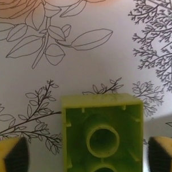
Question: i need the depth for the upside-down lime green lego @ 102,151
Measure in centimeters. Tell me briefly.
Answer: Somewhere near 9.2 cm.

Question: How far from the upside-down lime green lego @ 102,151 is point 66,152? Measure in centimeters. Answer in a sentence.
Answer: They're about 1.4 cm apart.

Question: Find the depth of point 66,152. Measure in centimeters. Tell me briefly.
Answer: Looks like 9.2 cm.

